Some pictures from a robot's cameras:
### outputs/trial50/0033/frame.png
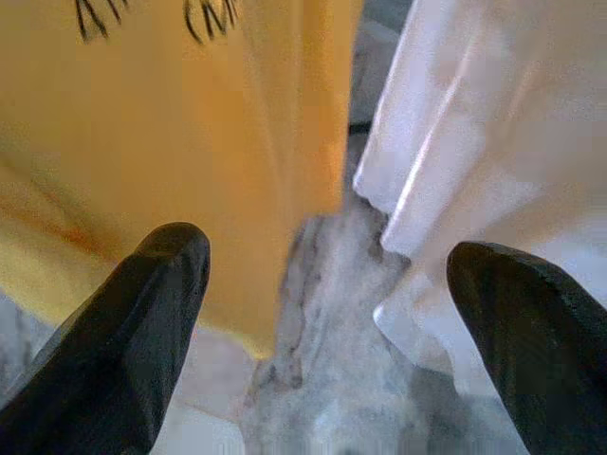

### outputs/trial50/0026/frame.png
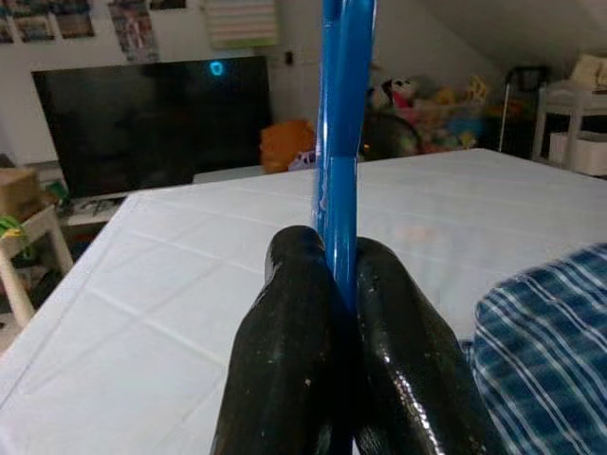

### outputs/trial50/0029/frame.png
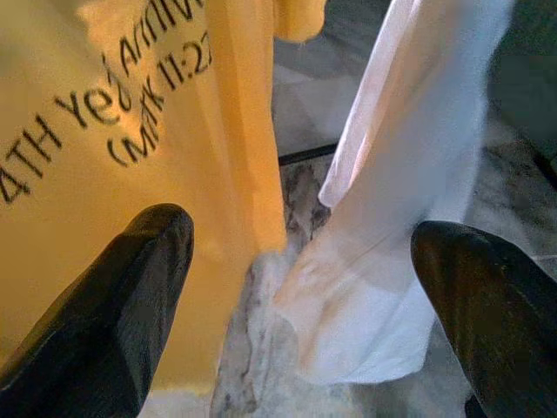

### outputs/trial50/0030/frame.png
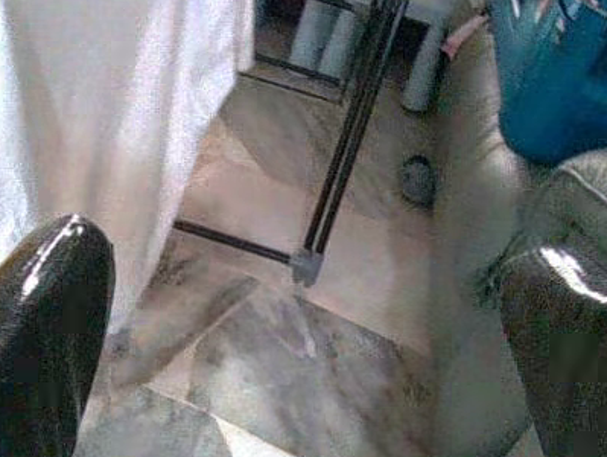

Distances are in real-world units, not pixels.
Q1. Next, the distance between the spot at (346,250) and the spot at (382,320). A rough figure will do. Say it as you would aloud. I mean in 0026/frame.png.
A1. Seventeen millimetres

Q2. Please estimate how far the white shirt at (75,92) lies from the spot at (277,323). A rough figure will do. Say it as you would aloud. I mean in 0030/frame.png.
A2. Six hundred forty-four millimetres

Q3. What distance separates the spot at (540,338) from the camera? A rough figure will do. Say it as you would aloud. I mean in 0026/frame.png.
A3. Two hundred seven millimetres

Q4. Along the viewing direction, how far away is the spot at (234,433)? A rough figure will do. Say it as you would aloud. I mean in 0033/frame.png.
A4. Six hundred sixty-six millimetres

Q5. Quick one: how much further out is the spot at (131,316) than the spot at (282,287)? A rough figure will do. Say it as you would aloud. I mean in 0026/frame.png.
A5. Two hundred sixty-nine millimetres

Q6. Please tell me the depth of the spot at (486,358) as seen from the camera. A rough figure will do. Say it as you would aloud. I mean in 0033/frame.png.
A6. Eighty-nine millimetres

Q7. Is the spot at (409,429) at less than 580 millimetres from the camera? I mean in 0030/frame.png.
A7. No

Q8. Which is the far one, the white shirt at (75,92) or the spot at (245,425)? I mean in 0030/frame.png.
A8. The spot at (245,425)

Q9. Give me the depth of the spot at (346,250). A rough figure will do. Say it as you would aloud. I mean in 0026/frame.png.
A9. Seventy-five millimetres

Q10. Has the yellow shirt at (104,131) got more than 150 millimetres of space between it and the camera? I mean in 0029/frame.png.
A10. Yes

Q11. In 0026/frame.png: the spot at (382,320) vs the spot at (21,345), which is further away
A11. The spot at (21,345)

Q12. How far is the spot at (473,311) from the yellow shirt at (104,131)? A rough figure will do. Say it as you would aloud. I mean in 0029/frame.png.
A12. Two hundred millimetres

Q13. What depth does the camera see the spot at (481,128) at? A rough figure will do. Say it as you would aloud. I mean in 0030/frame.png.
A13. Nine hundred seventy-five millimetres

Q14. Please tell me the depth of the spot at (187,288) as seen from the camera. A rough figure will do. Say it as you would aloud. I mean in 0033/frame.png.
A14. Eighty-seven millimetres

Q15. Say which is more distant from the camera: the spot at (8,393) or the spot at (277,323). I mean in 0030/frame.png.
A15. The spot at (277,323)

